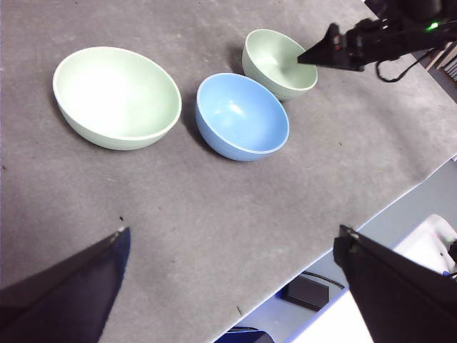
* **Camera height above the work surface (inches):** 13
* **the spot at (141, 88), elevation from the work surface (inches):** 1
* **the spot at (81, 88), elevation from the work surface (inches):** 1
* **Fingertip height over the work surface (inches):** 9
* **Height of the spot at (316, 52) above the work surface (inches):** 4
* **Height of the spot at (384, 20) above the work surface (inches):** 7
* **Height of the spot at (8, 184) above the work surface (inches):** 0
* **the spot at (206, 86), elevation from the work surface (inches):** 2
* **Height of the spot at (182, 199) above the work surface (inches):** 0
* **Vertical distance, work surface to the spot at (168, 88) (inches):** 2
